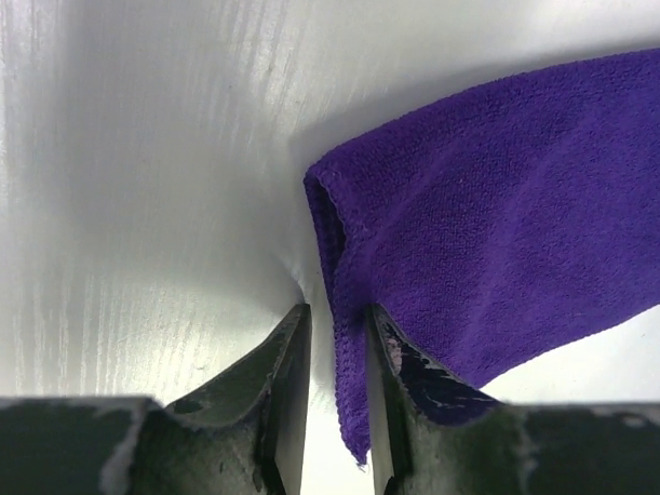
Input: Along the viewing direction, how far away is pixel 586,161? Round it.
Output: That's 0.16 metres.
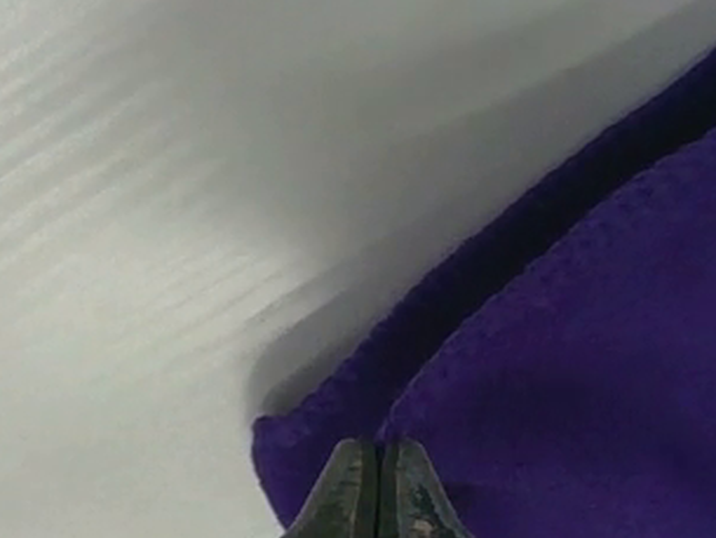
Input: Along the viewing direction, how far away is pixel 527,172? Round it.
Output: That's 0.18 metres.
